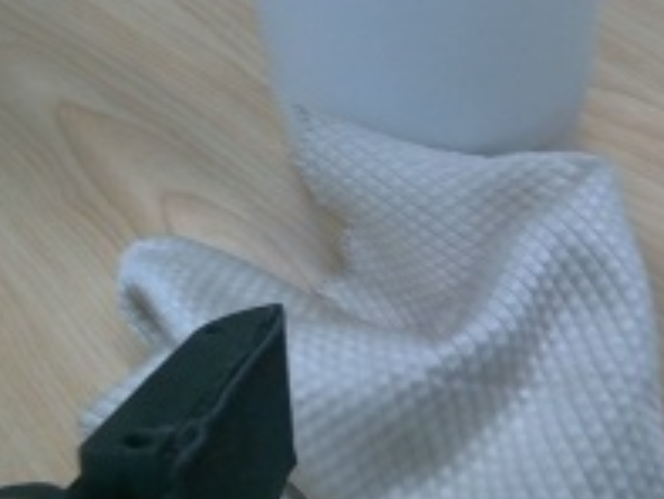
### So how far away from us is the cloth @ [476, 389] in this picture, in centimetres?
Approximately 12.5 centimetres.

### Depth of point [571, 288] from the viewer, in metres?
Approximately 0.128 metres.

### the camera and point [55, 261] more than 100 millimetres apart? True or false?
True.

